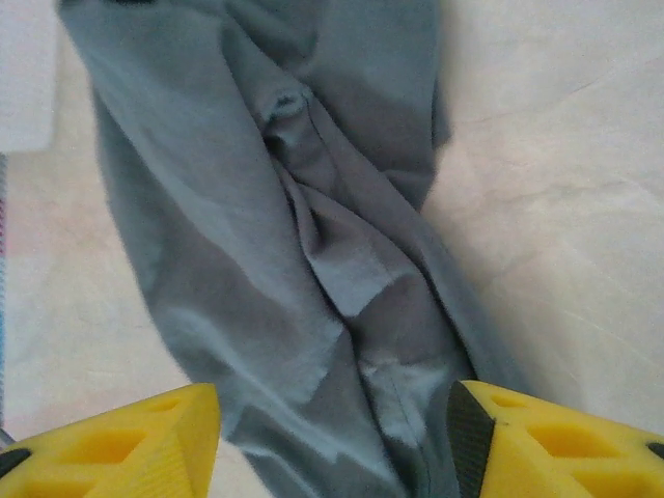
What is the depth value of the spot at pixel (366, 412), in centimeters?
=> 19.8 cm or so.
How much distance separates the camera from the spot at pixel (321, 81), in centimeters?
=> Depth: 21.3 cm.
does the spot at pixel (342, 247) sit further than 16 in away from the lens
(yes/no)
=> No.
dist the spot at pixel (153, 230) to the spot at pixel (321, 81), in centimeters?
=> Straight line: 13.4 cm.
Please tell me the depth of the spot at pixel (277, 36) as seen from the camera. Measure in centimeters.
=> Somewhere near 22.3 cm.
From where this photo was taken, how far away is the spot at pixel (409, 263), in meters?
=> Somewhere near 0.188 m.
